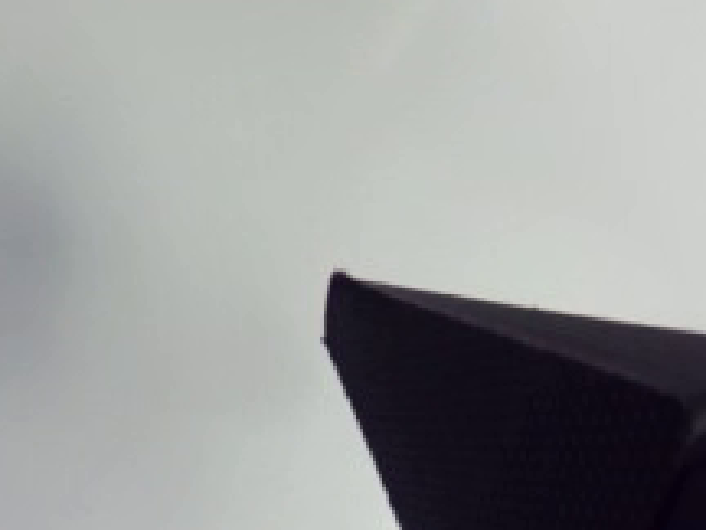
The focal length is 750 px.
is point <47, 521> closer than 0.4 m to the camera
yes
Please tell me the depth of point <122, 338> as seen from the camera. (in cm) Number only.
19.4
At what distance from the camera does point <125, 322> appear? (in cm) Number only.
19.5
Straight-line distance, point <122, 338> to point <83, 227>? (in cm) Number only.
3.3
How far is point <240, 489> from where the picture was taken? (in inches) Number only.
7.9
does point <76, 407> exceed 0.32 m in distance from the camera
no
